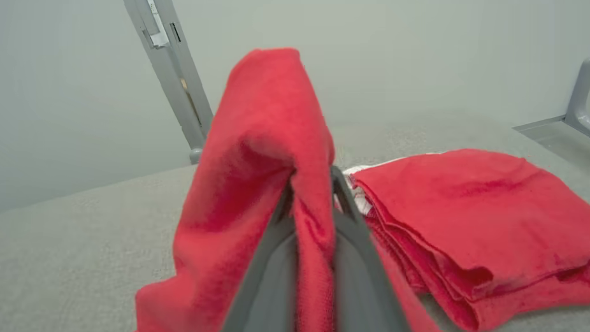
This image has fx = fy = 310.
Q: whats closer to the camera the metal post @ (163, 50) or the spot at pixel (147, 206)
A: The spot at pixel (147, 206).
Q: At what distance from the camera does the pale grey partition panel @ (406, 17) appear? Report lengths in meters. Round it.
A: ~0.64 m.
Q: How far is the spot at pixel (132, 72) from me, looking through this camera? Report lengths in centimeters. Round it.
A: ~62 cm.
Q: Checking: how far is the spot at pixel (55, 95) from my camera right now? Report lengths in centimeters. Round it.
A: ~62 cm.
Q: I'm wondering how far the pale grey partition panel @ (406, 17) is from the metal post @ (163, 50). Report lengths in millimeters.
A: ~504 mm.
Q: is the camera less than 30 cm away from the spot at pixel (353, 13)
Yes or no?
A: No.
